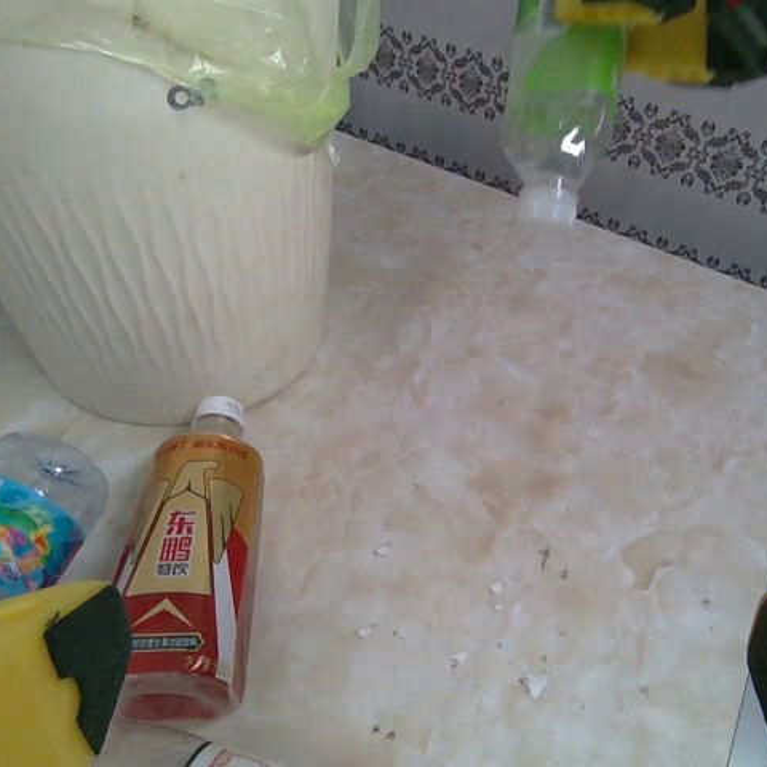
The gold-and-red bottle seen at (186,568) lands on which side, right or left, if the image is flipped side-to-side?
right
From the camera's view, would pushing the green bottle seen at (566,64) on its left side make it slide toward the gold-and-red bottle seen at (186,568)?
no
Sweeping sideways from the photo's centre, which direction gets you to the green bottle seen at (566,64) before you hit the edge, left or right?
right
